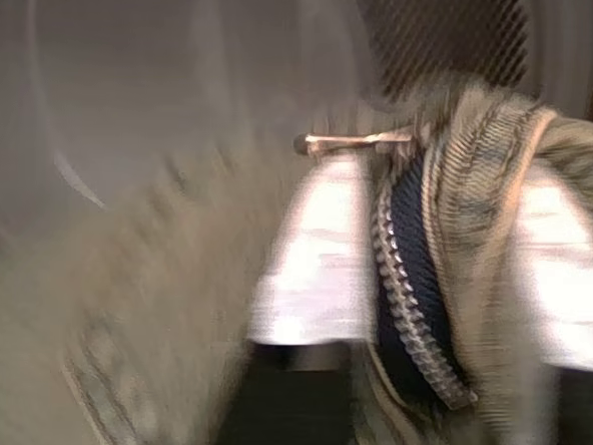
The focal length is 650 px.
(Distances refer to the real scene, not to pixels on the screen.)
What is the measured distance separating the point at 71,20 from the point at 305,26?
0.682ft

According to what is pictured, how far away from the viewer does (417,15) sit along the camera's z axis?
1.935 ft

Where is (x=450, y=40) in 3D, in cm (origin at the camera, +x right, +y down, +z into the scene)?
(14.5, -17.2, 59.4)

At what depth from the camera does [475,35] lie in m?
0.593

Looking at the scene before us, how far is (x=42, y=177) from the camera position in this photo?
0.631m

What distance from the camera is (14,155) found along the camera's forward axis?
62.1 centimetres

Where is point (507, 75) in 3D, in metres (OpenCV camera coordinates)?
(0.201, -0.141, 0.598)

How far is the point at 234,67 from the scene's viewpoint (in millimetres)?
608

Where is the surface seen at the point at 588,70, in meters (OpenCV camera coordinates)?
(0.274, -0.143, 0.578)

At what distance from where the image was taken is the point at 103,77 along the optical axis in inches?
24.09

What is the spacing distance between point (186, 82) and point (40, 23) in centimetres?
13.5

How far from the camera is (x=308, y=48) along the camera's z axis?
1.968ft

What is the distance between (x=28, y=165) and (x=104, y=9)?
0.159 metres

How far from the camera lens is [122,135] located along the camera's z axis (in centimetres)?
63.0

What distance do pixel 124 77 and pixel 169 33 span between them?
5.8cm

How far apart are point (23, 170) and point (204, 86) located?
18.1cm

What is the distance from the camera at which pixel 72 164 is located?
25.08 inches

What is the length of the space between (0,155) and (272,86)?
25.2 cm
